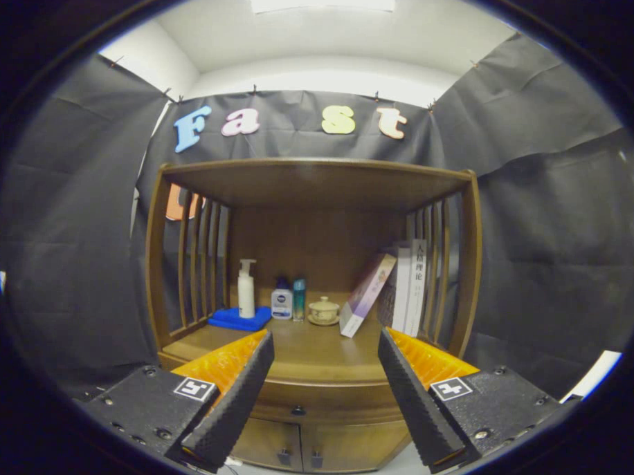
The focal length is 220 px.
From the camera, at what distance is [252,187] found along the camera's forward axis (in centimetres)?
43.6

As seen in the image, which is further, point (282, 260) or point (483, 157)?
point (483, 157)

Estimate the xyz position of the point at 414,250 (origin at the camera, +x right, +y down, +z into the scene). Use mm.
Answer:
(218, 33, 465)

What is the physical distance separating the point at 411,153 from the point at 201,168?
125.9 centimetres

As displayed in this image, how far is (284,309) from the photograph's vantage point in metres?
0.60

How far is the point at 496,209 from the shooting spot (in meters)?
0.70

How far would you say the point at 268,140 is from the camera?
3.700ft

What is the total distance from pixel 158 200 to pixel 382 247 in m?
0.58

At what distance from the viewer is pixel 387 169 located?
0.31 meters

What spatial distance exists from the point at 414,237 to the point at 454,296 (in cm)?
64.0

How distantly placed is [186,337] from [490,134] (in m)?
1.39

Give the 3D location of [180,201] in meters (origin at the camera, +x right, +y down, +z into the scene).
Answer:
(-0.706, -0.217, 0.977)

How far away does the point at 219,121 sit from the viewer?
108.7 cm

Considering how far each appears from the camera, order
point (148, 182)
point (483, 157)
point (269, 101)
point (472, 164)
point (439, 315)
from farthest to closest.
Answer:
point (269, 101) → point (148, 182) → point (472, 164) → point (483, 157) → point (439, 315)

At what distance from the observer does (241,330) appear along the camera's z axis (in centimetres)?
48.1

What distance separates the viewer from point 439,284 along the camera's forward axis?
38.3 centimetres

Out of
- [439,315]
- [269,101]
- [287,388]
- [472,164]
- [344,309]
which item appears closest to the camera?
[287,388]

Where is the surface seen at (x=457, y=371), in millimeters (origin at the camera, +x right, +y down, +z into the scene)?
(65, 72, 69)

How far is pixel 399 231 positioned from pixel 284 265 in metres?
0.36

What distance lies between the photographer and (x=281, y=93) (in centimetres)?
120.2

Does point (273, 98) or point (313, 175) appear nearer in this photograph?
point (313, 175)

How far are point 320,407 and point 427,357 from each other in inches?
12.20

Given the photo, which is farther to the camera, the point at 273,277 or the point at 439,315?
the point at 273,277
